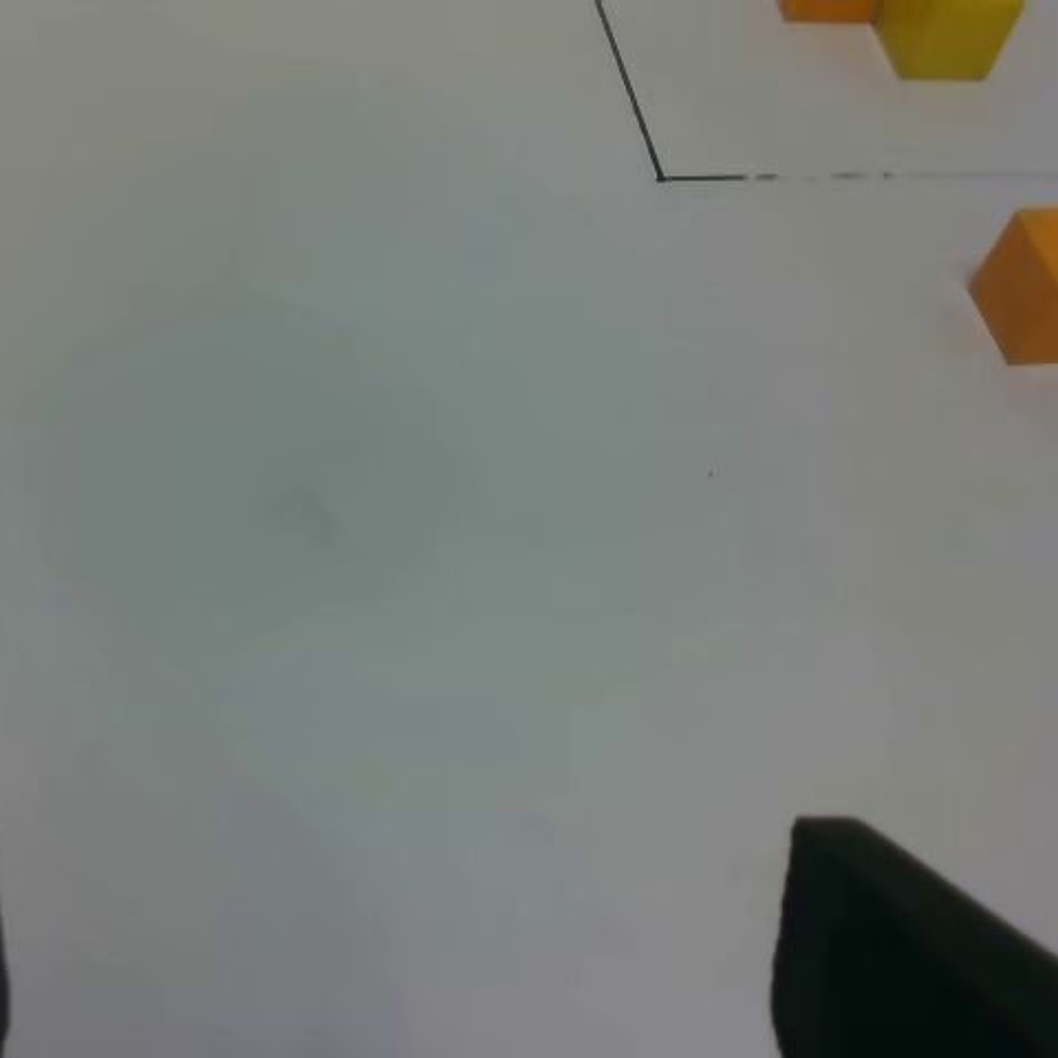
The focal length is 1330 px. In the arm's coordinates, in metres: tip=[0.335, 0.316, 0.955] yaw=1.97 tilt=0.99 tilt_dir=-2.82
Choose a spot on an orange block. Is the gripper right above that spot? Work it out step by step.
Orange block: at (1019, 276)
Where the gripper would land: below the picture
Error right in the picture ≈ 0.249 m
Error up in the picture ≈ 0.288 m
Picture right, in the arm's axes = (cos(yaw), sin(yaw)) = (cos(1.97), sin(1.97)) = (-0.389, 0.921)
Picture up, in the arm's axes = (-sin(yaw), cos(yaw)) = (-0.921, -0.389)
Move = error right × picture right + error up × picture up = 0.249 × (-0.389, 0.921) + 0.288 × (-0.921, -0.389) = (-0.362, 0.117) m
Target = tip + move = (0.335, 0.316) + (-0.362, 0.117) = (-0.027, 0.433) m
Length of the move = √((-0.362)² + 0.117²) = 0.380 m
Lined up (within 0.02 m)? 0.380 ≥ 0.02, so no
